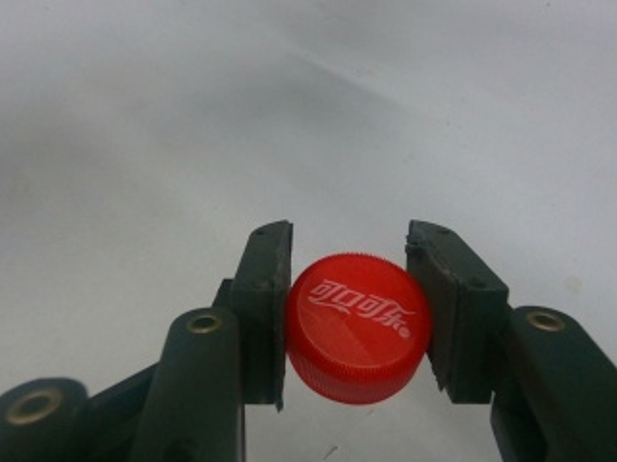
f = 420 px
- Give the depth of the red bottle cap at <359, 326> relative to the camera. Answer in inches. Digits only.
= 3.1
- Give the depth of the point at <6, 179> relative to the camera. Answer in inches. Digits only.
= 9.5
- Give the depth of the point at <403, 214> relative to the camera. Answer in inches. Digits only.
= 7.4
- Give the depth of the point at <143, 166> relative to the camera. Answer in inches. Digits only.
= 9.1
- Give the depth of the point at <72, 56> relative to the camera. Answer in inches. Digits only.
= 11.8
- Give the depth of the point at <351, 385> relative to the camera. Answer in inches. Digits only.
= 3.0
